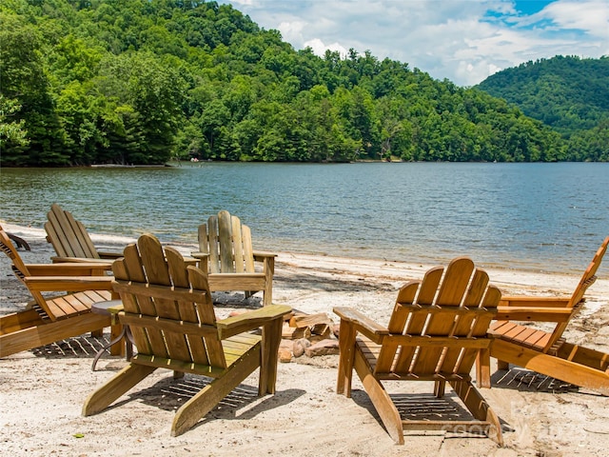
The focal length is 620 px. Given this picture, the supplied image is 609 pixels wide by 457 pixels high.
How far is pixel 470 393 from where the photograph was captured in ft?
13.6

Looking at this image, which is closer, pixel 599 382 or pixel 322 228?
pixel 599 382

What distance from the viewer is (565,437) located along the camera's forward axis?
3934 millimetres

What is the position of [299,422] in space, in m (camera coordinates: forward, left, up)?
(4.04, 0.03, -1.27)

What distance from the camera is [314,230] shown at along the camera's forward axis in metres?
22.2

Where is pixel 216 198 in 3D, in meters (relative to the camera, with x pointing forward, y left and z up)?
(36.62, 5.22, 1.78)

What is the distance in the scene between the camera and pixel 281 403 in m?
4.37

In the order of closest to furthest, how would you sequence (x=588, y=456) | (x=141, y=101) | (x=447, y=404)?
(x=588, y=456)
(x=447, y=404)
(x=141, y=101)

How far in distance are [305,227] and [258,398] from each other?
62.1ft

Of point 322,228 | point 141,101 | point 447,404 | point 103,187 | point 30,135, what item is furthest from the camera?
point 141,101

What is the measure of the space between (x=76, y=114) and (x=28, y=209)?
42.7m

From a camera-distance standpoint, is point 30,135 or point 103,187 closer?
point 103,187

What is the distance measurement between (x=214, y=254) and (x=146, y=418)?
3871 mm

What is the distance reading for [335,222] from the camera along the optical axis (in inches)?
1009

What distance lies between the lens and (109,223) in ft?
73.7

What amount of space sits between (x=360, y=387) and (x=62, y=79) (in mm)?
76118

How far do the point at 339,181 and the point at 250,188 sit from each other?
17411mm

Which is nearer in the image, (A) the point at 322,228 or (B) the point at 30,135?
(A) the point at 322,228

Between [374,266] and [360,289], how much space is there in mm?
3946

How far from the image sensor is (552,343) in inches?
183

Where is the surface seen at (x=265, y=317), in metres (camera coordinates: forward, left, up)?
(4.27, 0.27, -0.62)

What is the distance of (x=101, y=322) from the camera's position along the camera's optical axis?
512 centimetres

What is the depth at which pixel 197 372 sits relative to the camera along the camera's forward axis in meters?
3.92
